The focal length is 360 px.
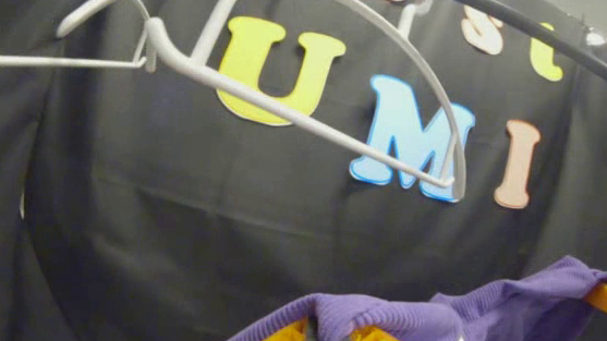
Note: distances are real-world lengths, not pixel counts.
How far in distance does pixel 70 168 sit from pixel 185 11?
0.57m

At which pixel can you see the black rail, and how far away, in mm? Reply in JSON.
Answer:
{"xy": [489, 10], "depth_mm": 254}

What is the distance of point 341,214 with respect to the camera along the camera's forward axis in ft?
2.44

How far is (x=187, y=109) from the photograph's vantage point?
74.1cm

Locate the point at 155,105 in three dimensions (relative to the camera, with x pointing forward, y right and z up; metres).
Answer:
(0.743, -0.346, 0.166)

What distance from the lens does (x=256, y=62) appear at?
860mm

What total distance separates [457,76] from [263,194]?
57.6 cm

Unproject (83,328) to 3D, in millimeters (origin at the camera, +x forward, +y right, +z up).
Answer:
(706, -590, -498)

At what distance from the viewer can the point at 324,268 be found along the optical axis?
2.417ft

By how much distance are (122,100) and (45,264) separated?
54.1cm

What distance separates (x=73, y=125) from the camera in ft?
2.40

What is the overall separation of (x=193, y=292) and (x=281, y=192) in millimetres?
337

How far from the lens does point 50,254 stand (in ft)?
2.33

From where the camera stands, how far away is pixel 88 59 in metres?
0.77

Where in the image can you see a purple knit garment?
(478, 320)

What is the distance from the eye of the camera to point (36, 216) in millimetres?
706
